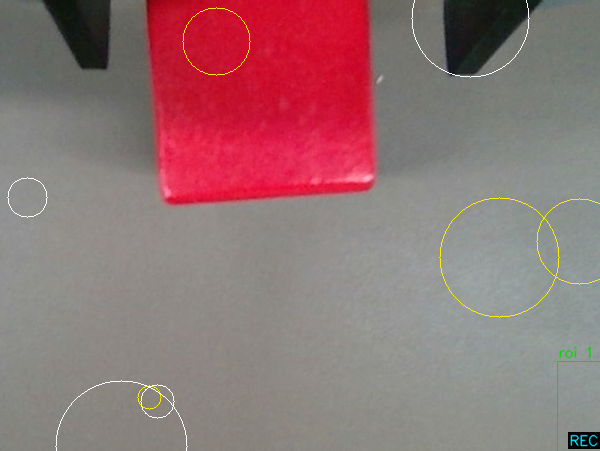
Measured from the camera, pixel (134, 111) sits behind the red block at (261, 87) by 8.9 cm.
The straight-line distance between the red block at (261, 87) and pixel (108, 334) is 13.9 cm.
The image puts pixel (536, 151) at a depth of 23.6 cm.
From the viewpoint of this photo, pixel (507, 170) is 23.5 cm away.
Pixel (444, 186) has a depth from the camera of 23.4 cm.
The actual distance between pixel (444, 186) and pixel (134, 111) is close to 12.4 cm.
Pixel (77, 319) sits 22.7 cm from the camera.
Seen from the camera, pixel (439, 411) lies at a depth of 23.9 cm.
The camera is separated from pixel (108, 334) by 22.8 cm.
